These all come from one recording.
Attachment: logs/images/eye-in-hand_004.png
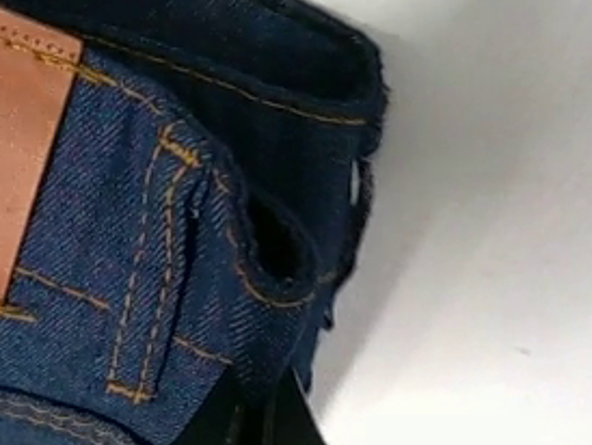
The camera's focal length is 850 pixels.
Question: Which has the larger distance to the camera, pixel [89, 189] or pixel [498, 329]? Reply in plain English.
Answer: Pixel [498, 329] is more distant.

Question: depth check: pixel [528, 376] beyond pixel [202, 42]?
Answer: yes

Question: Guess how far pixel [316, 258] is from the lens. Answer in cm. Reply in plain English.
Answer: Somewhere near 16.1 centimetres.

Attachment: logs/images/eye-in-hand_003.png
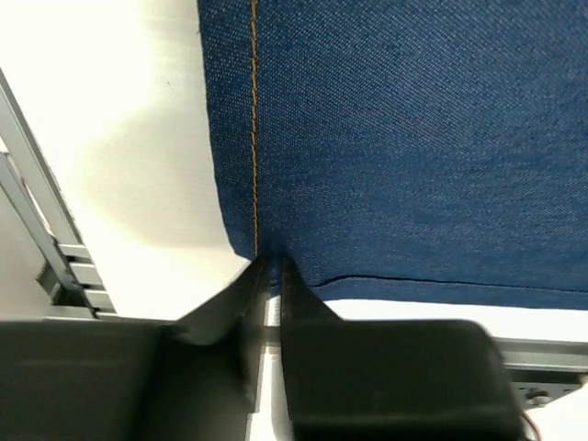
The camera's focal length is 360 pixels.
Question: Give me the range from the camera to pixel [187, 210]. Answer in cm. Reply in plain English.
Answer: Looks like 15.3 centimetres.

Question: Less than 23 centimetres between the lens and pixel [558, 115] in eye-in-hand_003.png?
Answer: yes

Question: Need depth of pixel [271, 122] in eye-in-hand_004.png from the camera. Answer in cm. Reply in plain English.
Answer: I'd say 16.6 centimetres.

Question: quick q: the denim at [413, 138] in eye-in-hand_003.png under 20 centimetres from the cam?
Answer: yes

